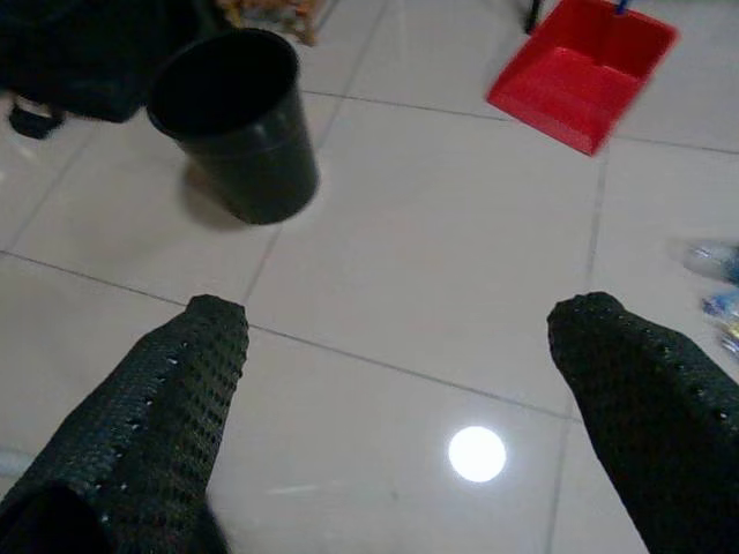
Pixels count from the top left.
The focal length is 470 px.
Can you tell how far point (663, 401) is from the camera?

0.067 meters

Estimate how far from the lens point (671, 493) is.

0.066 meters

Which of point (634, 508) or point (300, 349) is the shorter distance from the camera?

point (634, 508)

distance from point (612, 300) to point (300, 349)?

0.735 meters

